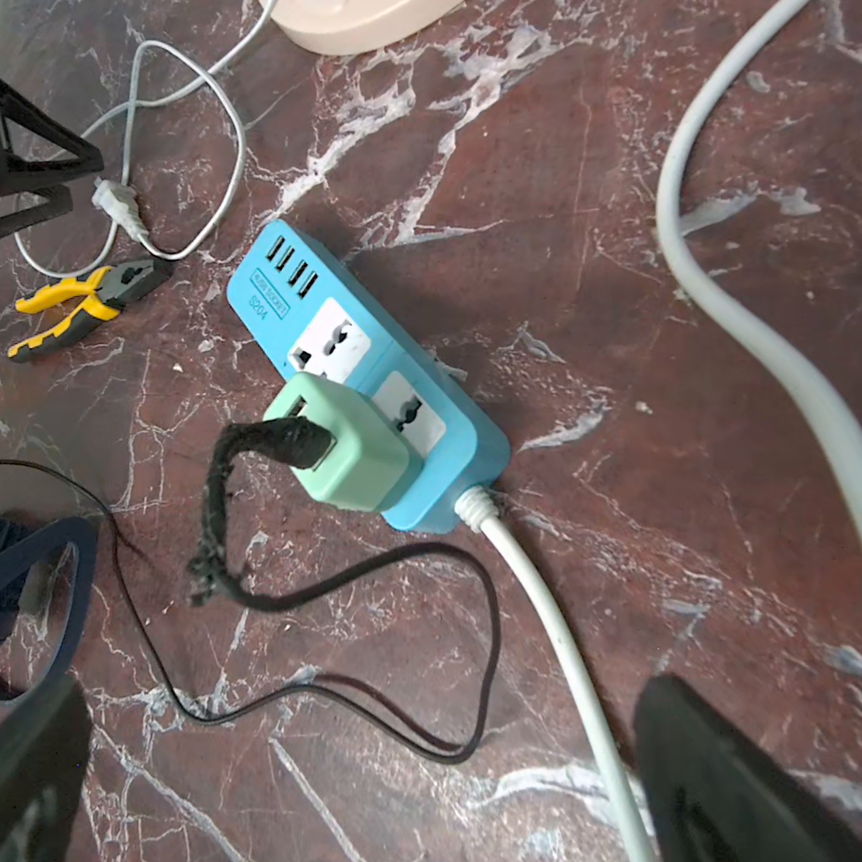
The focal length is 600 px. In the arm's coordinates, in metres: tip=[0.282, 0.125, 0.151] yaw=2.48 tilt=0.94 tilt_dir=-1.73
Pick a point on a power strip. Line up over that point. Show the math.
Power strip: pixel (316, 320)
Going straight down, the gripper lands at: (587, 638)
Error right in the image ≈ -0.097 m
Error up in the image ≈ 0.122 m
Image right, in the arm's axes = (cos(yaw), sin(yaw)) = (cos(2.48), sin(2.48)) = (-0.789, 0.614)
Image up, in the arm's axes = (-sin(yaw), cos(yaw)) = (-0.614, -0.789)
Move = error right × image right + error up × image up = -0.097 × (-0.789, 0.614) + 0.122 × (-0.614, -0.789) = (0.002, -0.156) m
New position = tip + move = (0.282, 0.125) + (0.002, -0.156) = (0.284, -0.031) m
Length of the move = √(0.002² + (-0.156)²) = 0.156 m
Lined up before moving (within 0.02 m)? 0.156 ≥ 0.02, so no
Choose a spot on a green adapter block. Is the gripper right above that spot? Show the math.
Green adapter block: pixel (369, 468)
Going straight down, the gripper lands at: (587, 638)
Error right in the image ≈ -0.047 m
Error up in the image ≈ 0.051 m
Image right, in the arm's axes = (cos(yaw), sin(yaw)) = (cos(2.48), sin(2.48)) = (-0.789, 0.614)
Image up, in the arm's axes = (-sin(yaw), cos(yaw)) = (-0.614, -0.789)
Move = error right × image right + error up × image up = -0.047 × (-0.789, 0.614) + 0.051 × (-0.614, -0.789) = (0.006, -0.069) m
New position = tip + move = (0.282, 0.125) + (0.006, -0.069) = (0.288, 0.056) m
Length of the move = √(0.006² + (-0.069)²) = 0.069 m
Lined up (within 0.02 m)? 0.069 ≥ 0.02, so no
